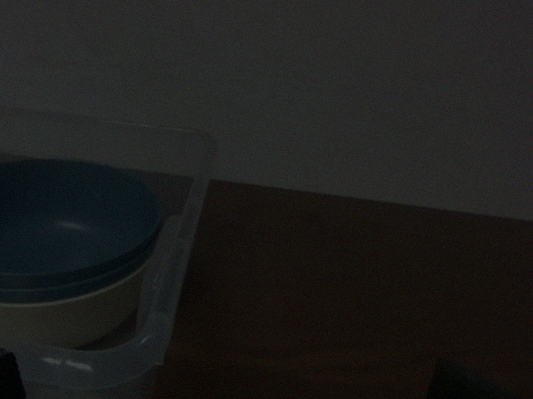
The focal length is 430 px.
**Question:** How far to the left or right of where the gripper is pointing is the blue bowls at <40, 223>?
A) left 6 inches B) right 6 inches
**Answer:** A

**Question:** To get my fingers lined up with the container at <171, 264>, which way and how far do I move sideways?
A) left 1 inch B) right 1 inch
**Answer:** A

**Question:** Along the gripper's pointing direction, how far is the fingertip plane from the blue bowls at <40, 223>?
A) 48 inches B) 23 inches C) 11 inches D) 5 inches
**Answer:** C

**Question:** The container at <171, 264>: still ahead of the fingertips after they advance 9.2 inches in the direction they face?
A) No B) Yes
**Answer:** A

